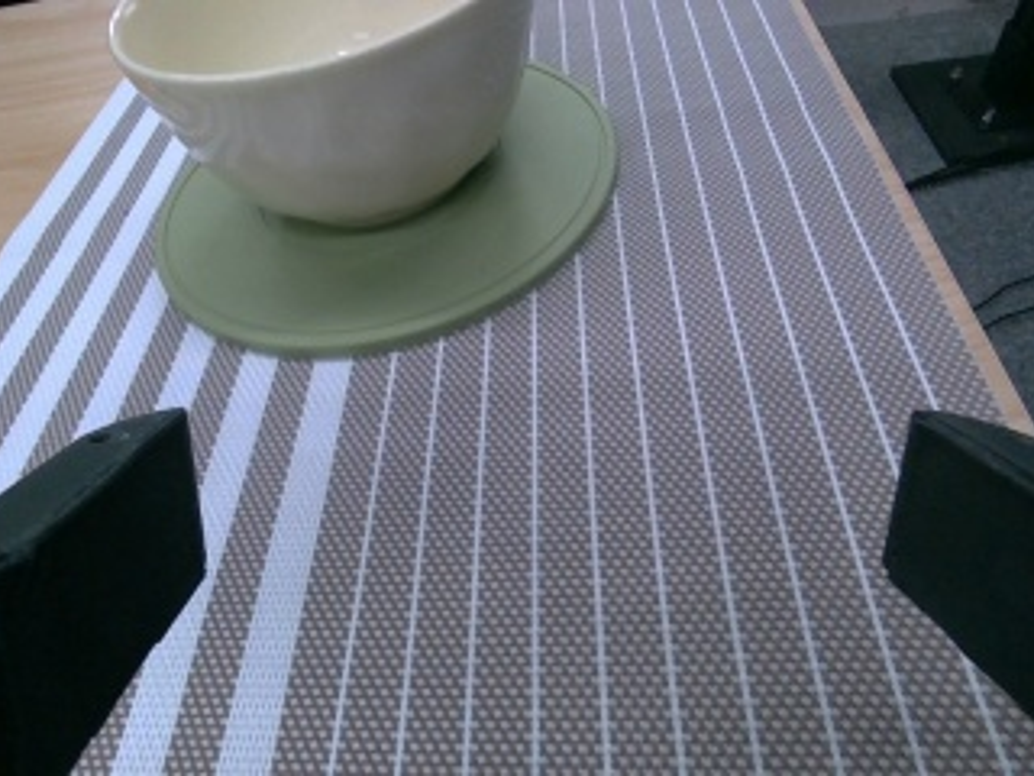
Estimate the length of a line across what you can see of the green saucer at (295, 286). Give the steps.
Physical span ≈ 14.5 cm
Edge pixels: (173, 296), (615, 160)
Apparent span = sqrt((615 - 173)^2 + (296 - 160)^2) = 462 px
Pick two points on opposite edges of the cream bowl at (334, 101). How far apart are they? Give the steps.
Physical span ≈ 9.4 cm
Edge pixels: (159, 113), (508, 113)
Apparent span = 508 - 159 = 349 px
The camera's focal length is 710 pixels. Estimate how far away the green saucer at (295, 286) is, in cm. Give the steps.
Depth = focal length * physical span / apparent span = 710 * 14.5 / 462 = 22.3 cm
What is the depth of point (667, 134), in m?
0.23
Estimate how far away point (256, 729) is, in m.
0.14
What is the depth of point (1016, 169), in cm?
113.8
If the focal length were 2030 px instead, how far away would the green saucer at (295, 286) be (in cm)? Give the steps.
Depth = focal length * physical span / apparent span = 2030 * 14.5 / 462 = 63.7 cm
